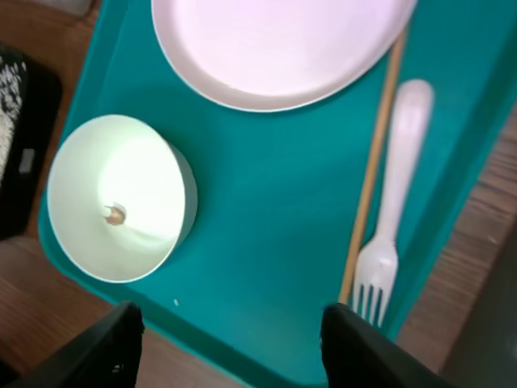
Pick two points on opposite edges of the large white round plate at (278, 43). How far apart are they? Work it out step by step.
True size ≈ 15.1 cm
Edges: (165, 56), (380, 56)
Size in the image = 380 − 165 = 215 px
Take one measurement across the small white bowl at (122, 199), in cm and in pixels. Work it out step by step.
True size ≈ 11.5 cm
Edges: (66, 254), (166, 142)
Size in the image = √((166 − 66)² + (254 − 142)²) = 150 px
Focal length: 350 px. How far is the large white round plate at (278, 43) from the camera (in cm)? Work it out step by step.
Depth = focal length × true size / size in the image = 350 × 15.1 / 215 = 24.6 cm
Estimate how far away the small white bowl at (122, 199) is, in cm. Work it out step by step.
Depth = focal length × true size / size in the image = 350 × 11.5 / 150 = 26.8 cm
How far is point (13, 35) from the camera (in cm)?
34.1
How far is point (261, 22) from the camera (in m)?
0.25
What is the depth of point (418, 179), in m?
0.22
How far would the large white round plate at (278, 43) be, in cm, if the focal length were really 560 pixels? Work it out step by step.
Depth = focal length × true size / size in the image = 560 × 15.1 / 215 = 39.3 cm
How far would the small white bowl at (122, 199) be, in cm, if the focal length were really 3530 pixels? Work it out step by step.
Depth = focal length × true size / size in the image = 3530 × 11.5 / 150 = 270.6 cm
